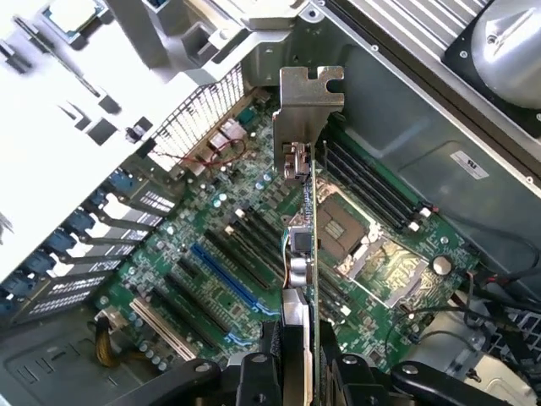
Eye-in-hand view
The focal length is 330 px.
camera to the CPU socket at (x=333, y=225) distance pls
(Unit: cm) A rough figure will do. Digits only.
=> 36
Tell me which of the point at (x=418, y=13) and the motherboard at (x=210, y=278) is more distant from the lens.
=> point at (x=418, y=13)
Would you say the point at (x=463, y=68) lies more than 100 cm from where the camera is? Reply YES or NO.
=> NO
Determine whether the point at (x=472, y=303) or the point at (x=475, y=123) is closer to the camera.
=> point at (x=475, y=123)
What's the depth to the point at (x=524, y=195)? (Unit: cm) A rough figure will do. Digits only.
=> 23
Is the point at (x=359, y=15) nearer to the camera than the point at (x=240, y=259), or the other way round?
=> point at (x=359, y=15)
